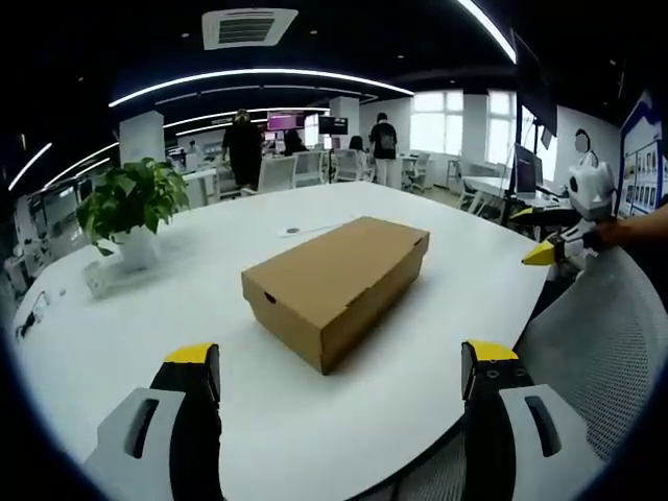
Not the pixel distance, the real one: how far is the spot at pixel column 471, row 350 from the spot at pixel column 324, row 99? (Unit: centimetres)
753.0 cm
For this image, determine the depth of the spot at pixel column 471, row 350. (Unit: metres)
0.091 m
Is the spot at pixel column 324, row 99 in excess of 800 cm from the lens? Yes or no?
no
